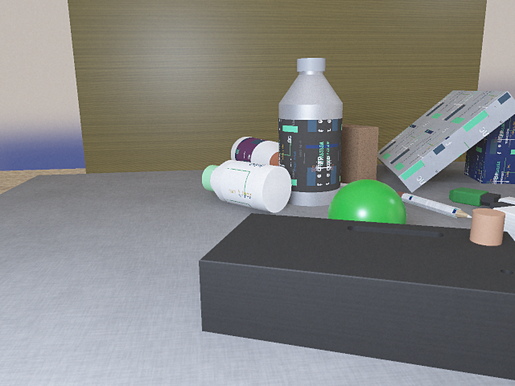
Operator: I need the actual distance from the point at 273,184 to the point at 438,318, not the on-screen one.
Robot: around 0.255 meters
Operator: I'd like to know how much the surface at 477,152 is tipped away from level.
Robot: around 90°
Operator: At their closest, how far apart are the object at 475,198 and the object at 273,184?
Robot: around 0.176 meters
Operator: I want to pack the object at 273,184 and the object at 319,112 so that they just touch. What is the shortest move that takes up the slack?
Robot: around 0.010 meters
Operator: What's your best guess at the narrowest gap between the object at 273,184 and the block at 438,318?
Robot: around 0.120 meters
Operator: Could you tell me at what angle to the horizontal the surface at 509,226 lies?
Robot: around 90°
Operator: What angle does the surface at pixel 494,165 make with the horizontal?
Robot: around 90°
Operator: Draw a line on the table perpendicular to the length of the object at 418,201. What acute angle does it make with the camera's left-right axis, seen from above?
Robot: around 24°
